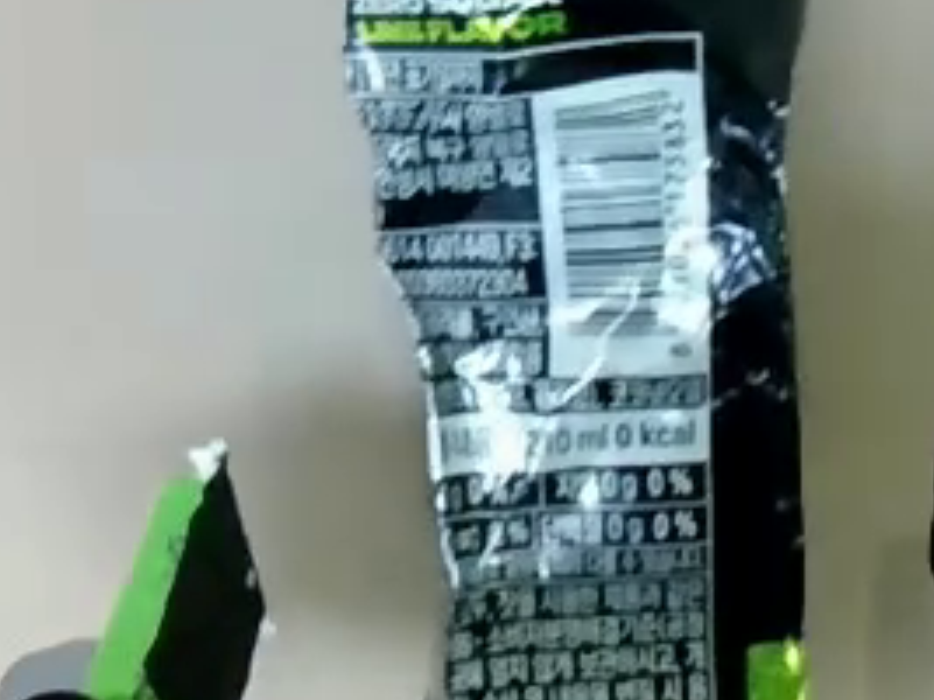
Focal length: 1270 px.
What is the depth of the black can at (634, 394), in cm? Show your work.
Physical size ≈ 3.4 cm
Edges: (426, 396), (797, 394)
Apparent size = √((797 - 426)² + (396 - 394)²) = 371 px
Distance = focal length · physical size / apparent size = 1270 · 3.4 / 371 = 11.6 cm
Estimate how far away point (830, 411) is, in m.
0.136
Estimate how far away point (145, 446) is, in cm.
14.2
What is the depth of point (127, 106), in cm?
13.9
